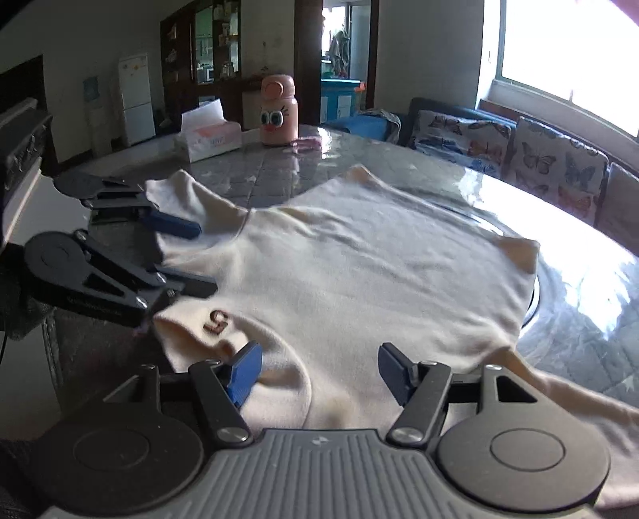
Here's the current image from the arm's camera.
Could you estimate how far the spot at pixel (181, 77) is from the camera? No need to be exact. around 340cm
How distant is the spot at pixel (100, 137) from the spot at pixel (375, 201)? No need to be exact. around 475cm
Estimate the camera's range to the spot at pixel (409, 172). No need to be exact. around 47cm
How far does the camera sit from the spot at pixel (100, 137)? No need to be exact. around 313cm
